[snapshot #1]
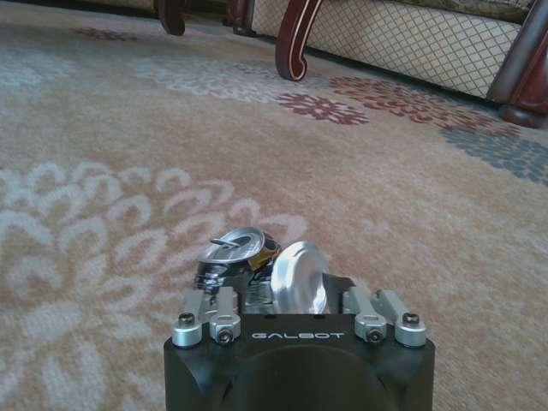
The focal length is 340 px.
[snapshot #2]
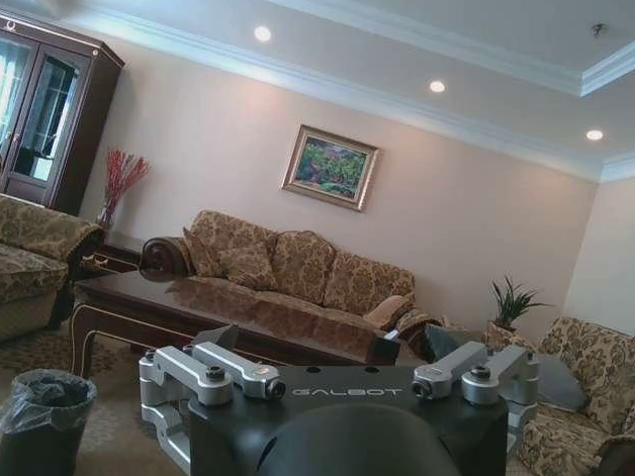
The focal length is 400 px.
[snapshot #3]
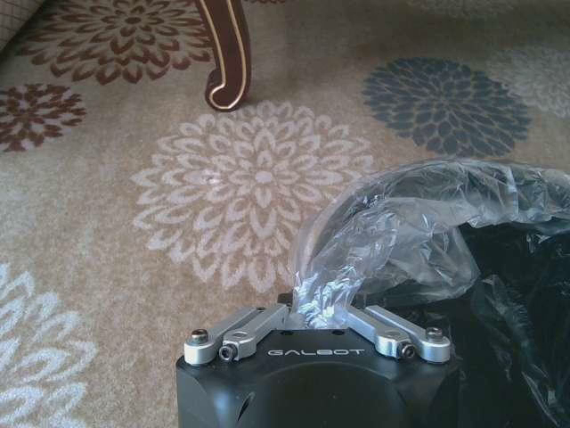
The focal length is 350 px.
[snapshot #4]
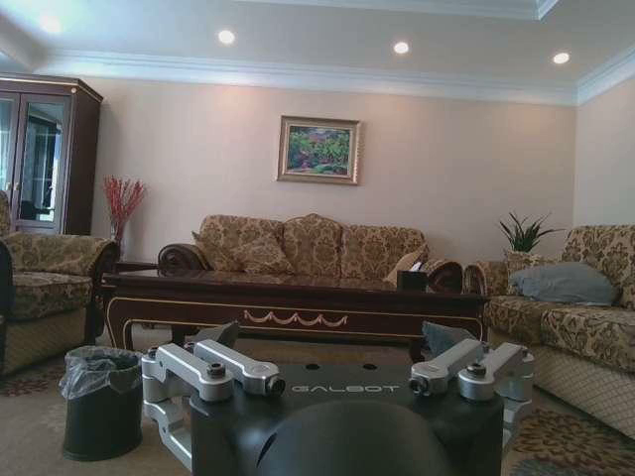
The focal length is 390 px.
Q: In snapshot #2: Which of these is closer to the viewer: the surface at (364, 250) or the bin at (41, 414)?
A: bin at (41, 414)
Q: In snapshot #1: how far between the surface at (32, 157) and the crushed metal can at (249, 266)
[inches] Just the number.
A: 11.9
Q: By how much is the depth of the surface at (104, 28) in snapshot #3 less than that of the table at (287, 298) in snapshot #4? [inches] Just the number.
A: 31.2
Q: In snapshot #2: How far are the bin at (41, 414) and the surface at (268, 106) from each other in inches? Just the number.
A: 127.7
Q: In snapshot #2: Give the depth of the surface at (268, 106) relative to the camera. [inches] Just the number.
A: 150.2
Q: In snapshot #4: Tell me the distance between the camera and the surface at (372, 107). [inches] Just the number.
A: 153.0
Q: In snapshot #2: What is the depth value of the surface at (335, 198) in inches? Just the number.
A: 150.6
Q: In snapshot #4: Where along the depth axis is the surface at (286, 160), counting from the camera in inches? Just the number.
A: 151.4
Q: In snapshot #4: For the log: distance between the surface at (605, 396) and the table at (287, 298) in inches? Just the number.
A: 52.8
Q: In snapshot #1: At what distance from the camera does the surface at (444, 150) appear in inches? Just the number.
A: 25.7
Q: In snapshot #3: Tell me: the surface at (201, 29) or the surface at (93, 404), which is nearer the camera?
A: surface at (93, 404)
